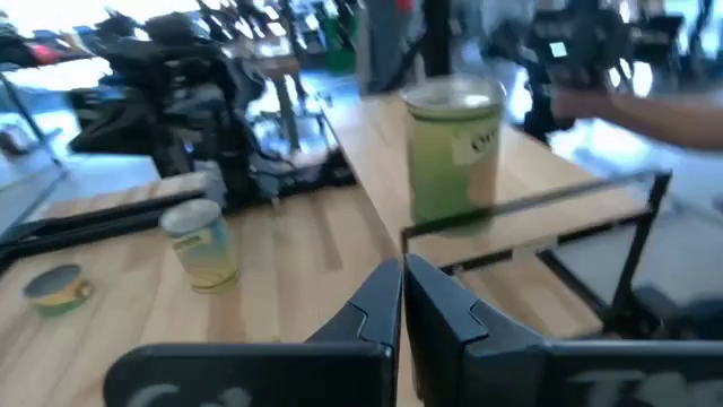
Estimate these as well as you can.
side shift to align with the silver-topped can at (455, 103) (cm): right by 5
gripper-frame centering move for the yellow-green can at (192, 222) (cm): left by 21 and down by 11
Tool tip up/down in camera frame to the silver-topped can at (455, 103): up
